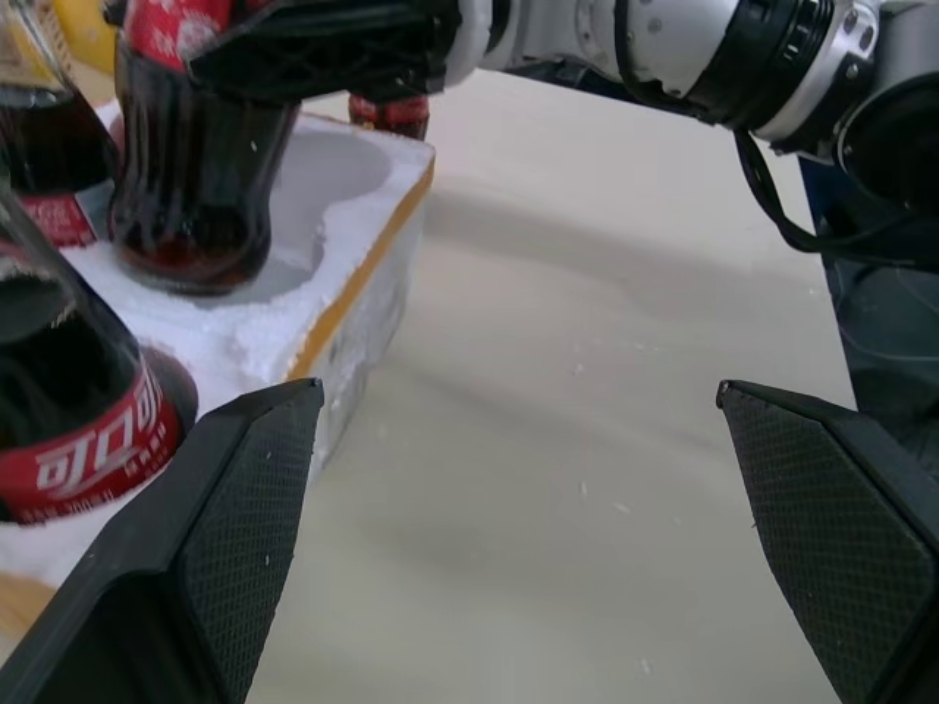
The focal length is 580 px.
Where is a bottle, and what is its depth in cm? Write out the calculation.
Location: (200, 154)
Edges: (124, 143), (284, 150)
Span in pixels = sqrt((284 - 124)^2 + (150 - 143)^2) = 160 px
Actual span: about 5.4 cm
Depth = focal length * actual span / span in pixels = 580 * 5.4 / 160 = 19.6 cm
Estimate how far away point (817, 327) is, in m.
0.41
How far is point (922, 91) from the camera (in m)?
0.21
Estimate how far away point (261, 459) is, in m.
0.07
